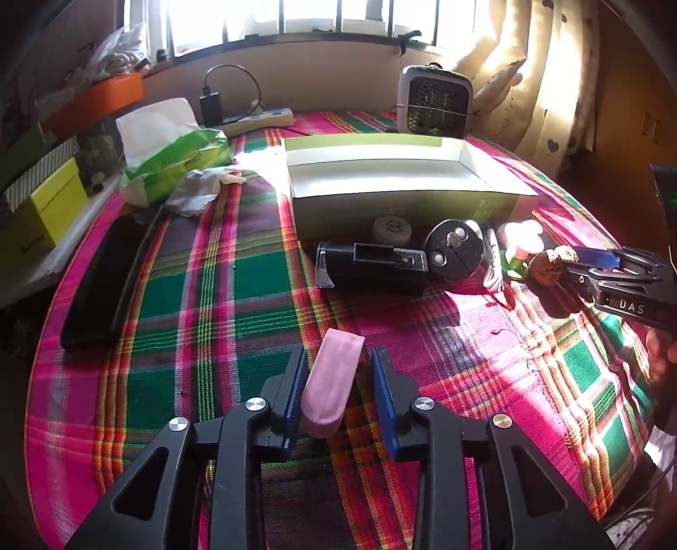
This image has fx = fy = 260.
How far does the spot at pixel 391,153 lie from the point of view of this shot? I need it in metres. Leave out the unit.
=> 0.288
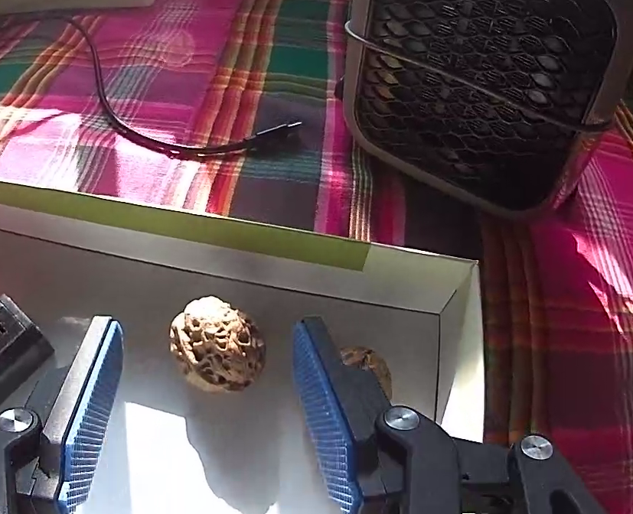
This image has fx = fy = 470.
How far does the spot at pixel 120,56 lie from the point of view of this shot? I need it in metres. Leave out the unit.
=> 0.261
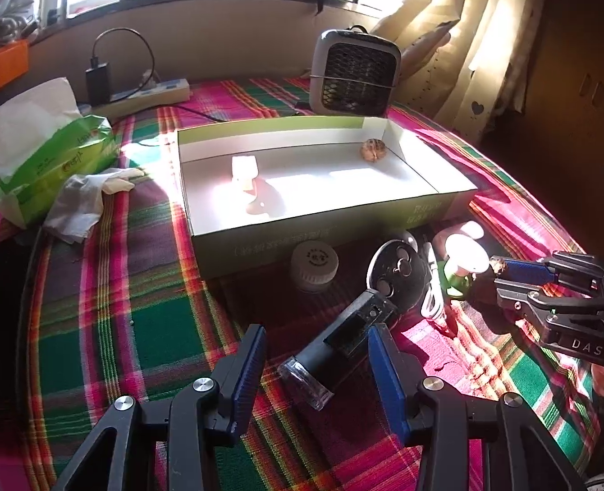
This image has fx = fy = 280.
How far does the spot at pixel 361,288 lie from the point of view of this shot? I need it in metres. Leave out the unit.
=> 0.169
